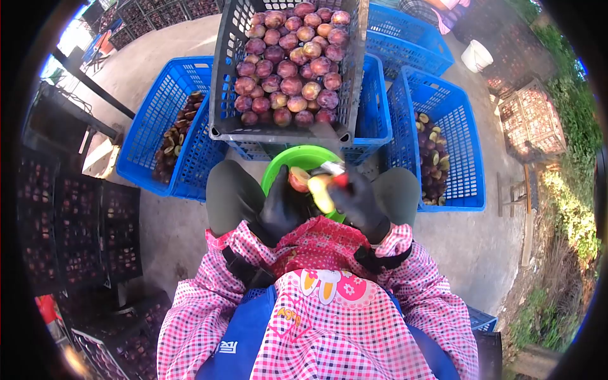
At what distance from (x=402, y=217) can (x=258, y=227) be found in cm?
31.7

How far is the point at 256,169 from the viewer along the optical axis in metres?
0.837

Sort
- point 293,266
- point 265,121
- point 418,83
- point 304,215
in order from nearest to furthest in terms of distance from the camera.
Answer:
point 293,266, point 304,215, point 265,121, point 418,83

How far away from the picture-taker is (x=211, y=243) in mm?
408

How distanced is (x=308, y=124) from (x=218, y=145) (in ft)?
1.364

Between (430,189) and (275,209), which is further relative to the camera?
(430,189)

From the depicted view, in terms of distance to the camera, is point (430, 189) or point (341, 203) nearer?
point (341, 203)

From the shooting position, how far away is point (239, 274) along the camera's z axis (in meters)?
0.322

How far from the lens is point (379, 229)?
1.005 ft

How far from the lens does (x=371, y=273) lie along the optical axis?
392 mm

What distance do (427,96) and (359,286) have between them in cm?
85.8

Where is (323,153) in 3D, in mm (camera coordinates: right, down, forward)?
(31, -125, 576)

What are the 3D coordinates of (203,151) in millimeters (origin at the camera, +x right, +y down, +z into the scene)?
(-406, -161, 627)

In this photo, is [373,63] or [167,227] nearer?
[373,63]

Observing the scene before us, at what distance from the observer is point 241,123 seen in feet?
1.782

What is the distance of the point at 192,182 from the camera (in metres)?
0.605

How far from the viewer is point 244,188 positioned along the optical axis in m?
0.468

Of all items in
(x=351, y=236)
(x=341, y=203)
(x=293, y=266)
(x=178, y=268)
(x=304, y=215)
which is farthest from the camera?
(x=178, y=268)

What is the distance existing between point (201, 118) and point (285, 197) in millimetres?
444

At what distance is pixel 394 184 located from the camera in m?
0.410

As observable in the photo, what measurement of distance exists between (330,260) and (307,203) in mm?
124

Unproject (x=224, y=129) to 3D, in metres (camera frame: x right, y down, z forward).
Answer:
(-0.221, -0.164, 0.430)

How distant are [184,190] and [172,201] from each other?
309mm
